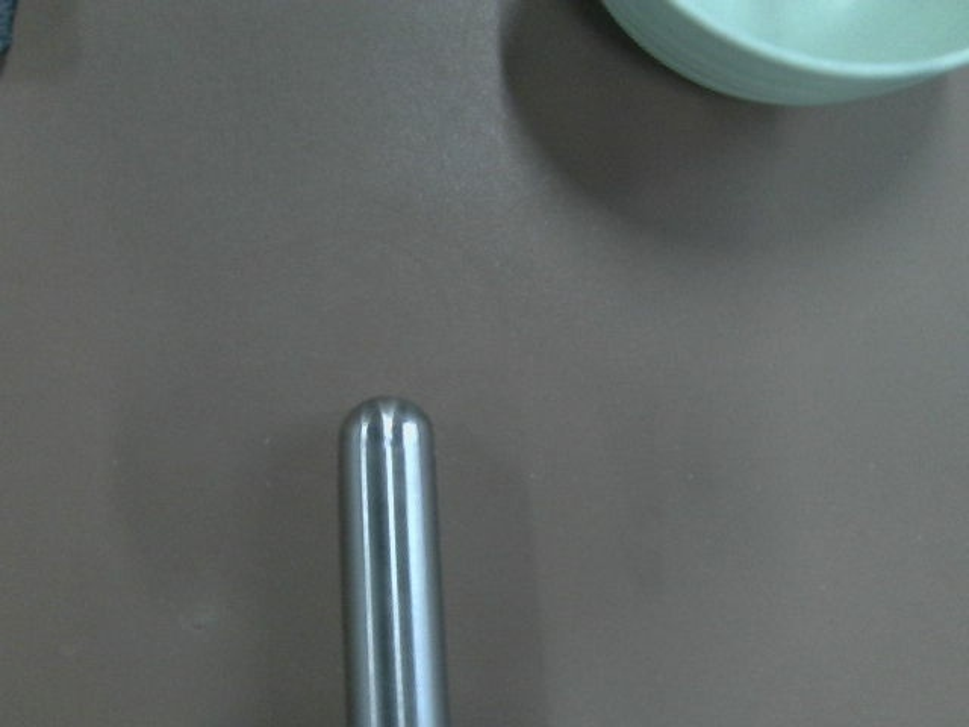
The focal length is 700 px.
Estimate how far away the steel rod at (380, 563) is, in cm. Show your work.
Real size ≈ 2.4 cm
Edges: (342, 565), (437, 561)
Size in the image = √((437 − 342)² + (565 − 561)²) = 95 px
Distance = focal length × real size ÷ size in the image = 700 × 2.4 ÷ 95 = 17.7 cm
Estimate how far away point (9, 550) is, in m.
0.186
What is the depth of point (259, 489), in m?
0.191
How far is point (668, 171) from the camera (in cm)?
20.8
